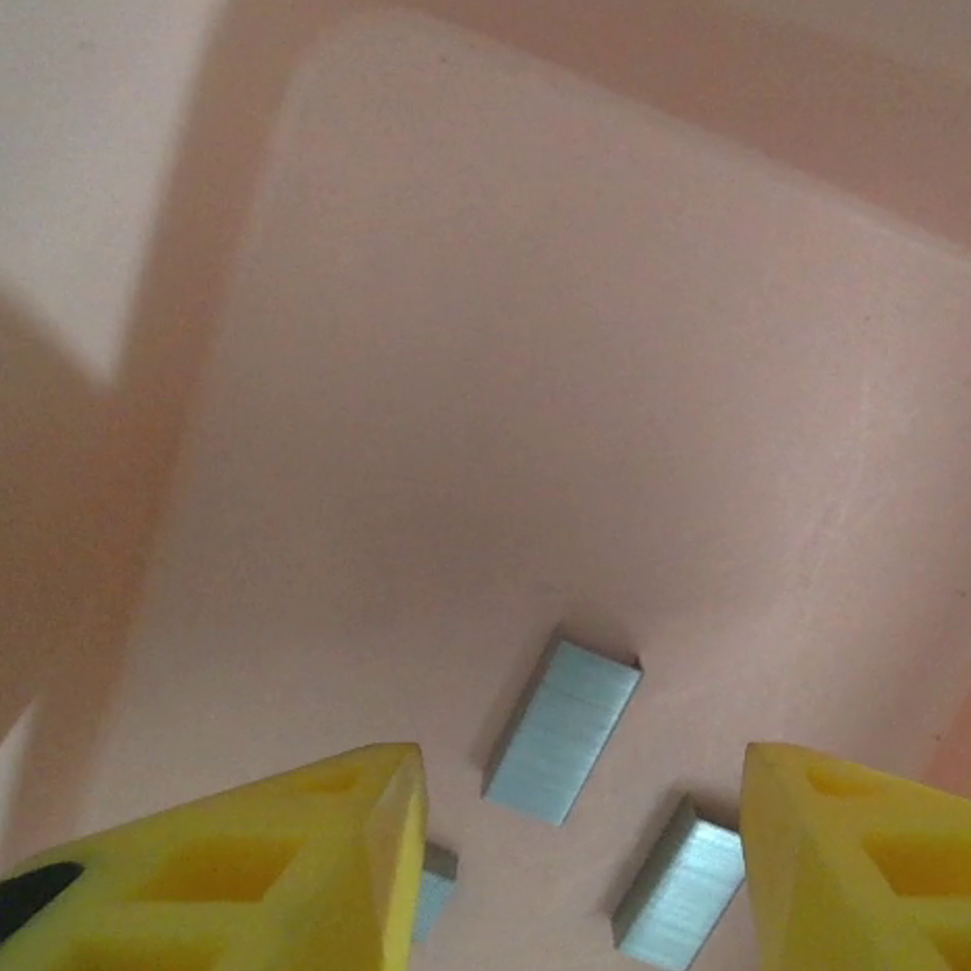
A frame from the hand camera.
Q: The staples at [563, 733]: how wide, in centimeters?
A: 1.3 centimeters
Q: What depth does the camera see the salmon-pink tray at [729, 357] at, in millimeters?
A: 107 millimeters
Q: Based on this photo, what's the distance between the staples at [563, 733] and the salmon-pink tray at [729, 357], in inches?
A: 2.2 inches
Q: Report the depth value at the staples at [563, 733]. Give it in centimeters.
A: 11.5 centimeters
